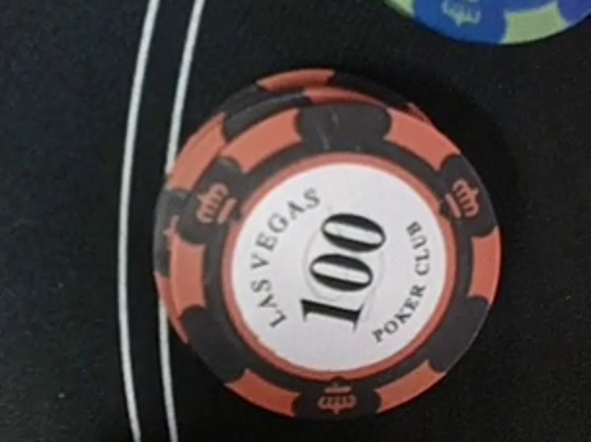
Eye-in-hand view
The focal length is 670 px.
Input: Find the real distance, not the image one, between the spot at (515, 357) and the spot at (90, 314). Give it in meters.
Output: 0.064 meters
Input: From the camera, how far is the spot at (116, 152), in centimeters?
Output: 8.6 centimeters
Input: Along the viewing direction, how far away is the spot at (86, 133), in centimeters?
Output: 8.5 centimeters
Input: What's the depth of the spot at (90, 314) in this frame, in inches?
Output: 3.6 inches
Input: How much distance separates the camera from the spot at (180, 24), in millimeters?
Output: 83 millimeters
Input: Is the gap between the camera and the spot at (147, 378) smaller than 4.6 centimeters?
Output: No
